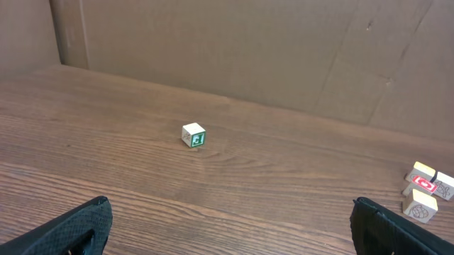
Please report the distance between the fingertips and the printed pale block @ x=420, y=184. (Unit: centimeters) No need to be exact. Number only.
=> 41
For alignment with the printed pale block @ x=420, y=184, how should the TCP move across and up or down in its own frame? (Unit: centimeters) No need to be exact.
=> 31 right / 17 down
